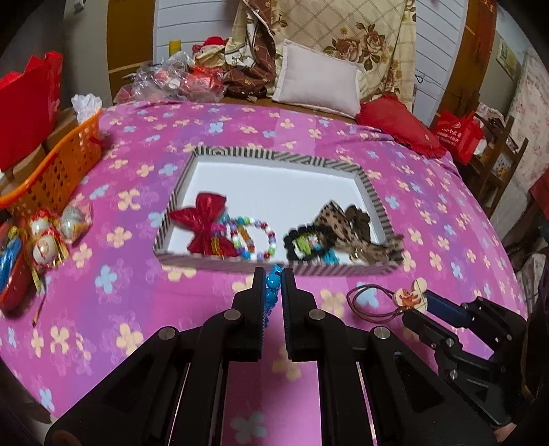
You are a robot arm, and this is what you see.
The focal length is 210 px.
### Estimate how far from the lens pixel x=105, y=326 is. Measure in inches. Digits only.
6.8

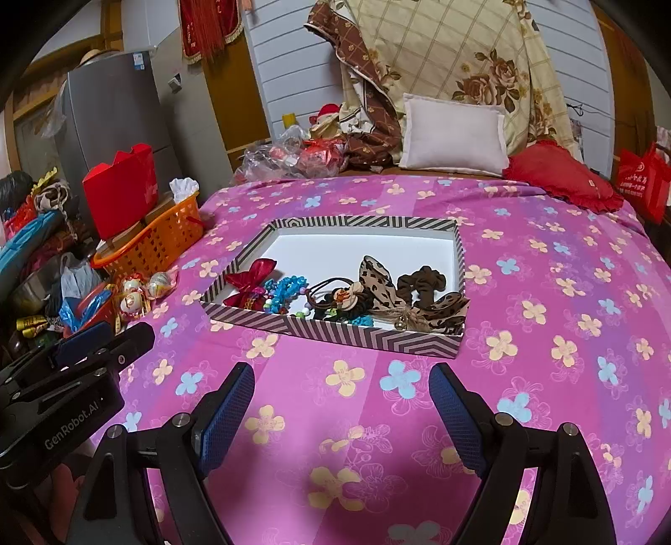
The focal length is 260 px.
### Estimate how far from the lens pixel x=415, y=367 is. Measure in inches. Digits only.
9.3

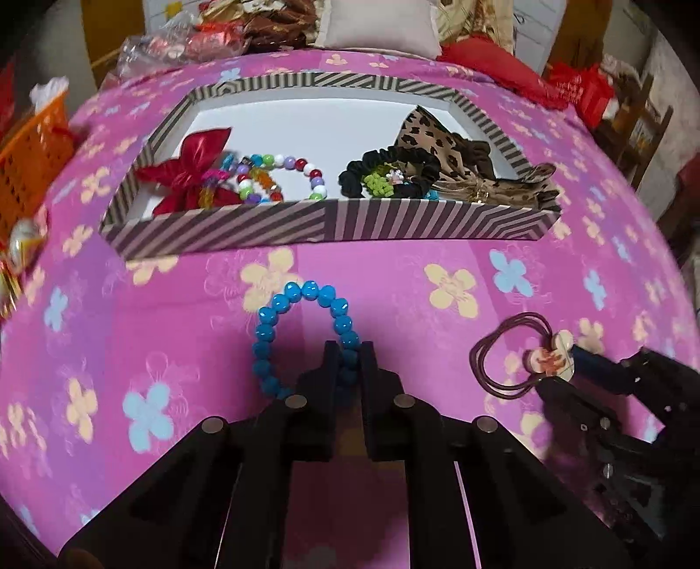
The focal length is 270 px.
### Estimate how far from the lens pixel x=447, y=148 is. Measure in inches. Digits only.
6.9

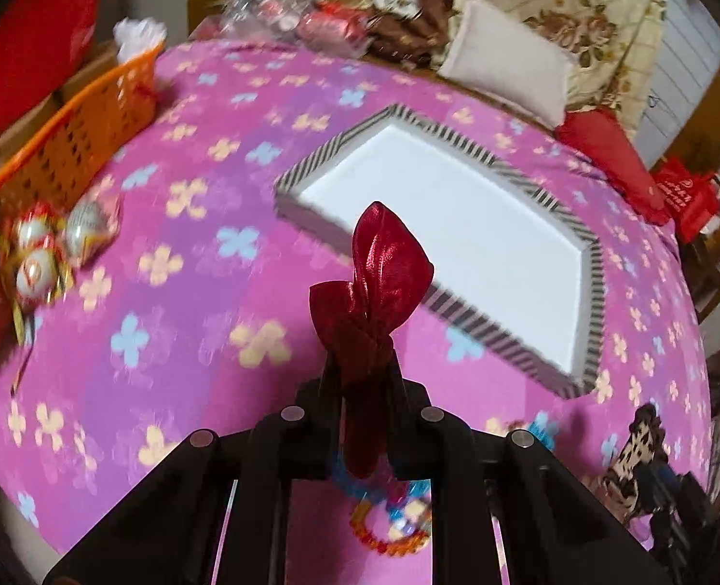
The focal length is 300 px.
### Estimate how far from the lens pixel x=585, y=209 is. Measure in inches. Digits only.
15.5

